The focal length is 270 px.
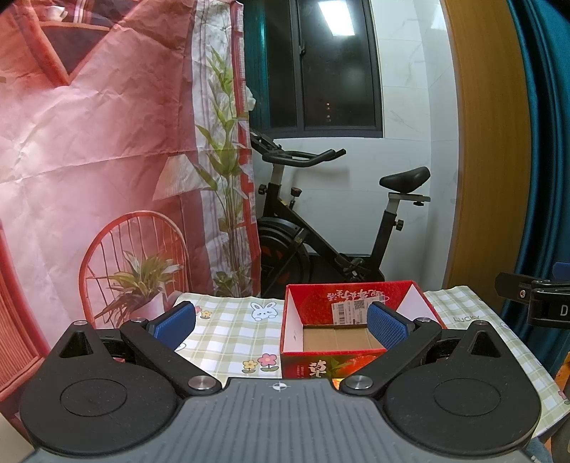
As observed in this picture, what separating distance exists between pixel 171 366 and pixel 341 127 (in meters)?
1.643

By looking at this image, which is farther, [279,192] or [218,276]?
[279,192]

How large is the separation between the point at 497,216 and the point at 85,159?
1.228 metres

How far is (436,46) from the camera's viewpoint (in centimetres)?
79.9

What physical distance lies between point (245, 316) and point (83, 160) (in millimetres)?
570

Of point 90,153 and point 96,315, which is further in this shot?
point 96,315

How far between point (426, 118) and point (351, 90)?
486 mm

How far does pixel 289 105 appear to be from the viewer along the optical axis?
5.141 feet

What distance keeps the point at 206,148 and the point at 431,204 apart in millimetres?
1174

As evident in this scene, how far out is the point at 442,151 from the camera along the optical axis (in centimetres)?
105.2

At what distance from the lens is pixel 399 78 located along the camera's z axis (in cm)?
116.7

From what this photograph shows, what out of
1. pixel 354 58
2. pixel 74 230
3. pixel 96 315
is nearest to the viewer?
pixel 74 230

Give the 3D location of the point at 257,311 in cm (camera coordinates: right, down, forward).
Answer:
(-6.4, 19.7, 72.9)

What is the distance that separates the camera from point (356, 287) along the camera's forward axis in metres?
0.593

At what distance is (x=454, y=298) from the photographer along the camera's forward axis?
69.7cm

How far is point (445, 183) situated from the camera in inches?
41.22

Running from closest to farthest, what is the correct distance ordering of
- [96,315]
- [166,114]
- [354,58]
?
[96,315]
[166,114]
[354,58]

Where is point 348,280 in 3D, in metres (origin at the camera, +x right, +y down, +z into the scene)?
(0.355, 0.201, 1.349)

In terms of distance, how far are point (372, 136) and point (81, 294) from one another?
1.495m

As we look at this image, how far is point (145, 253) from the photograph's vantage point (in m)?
0.661

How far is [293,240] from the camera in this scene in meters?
1.347

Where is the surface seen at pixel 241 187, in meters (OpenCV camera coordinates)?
(-0.170, -0.233, 1.127)

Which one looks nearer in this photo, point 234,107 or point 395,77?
point 234,107
